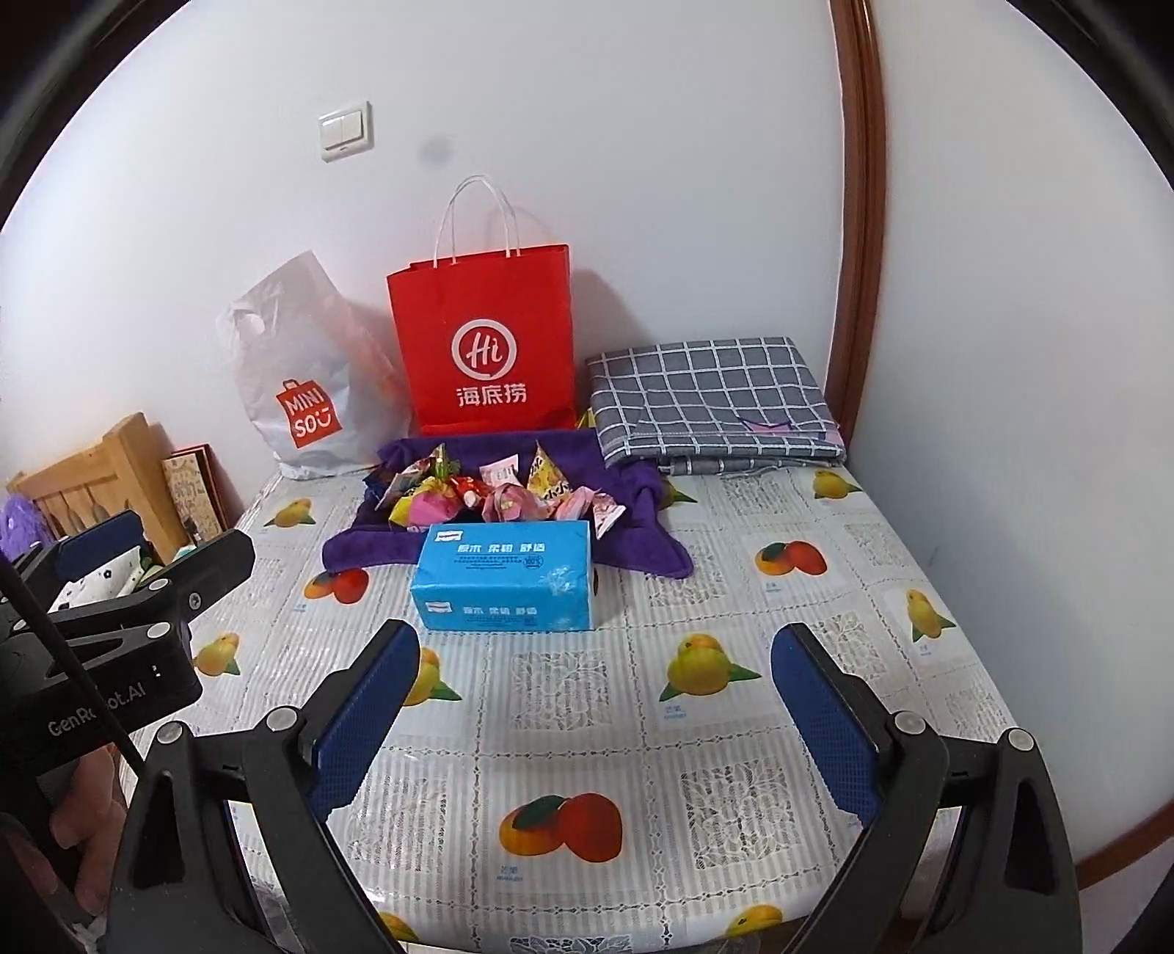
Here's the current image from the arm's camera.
Real-world size, the blue tissue pack vs the grey checked cloth at pixel column 719, row 405: the larger one is the grey checked cloth.
Left/right direction to push the blue tissue pack to the grey checked cloth at pixel column 719, row 405: right.
In image terms, the vertical direction the red paper bag at pixel column 483, row 326 must move to reach the purple cloth at pixel column 637, row 541 is down.
Going from the white Miniso bag at pixel column 320, row 389 to the blue tissue pack at pixel column 483, row 577 in camera left/right, up/down and forward/back terms: 27.8 cm right, 21.4 cm down and 15.1 cm back.
To reach the grey checked cloth at pixel column 719, row 405, the red paper bag at pixel column 483, row 326 would have to move horizontally in the image, toward the right.
Left/right direction to push the purple cloth at pixel column 637, row 541 to the white Miniso bag at pixel column 320, row 389: left.
Sliding the grey checked cloth at pixel column 719, row 405 over to the blue tissue pack would move it in the image in this vertical direction: down.
toward the grey checked cloth at pixel column 719, row 405, the camera-relative depth direction for the blue tissue pack: farther
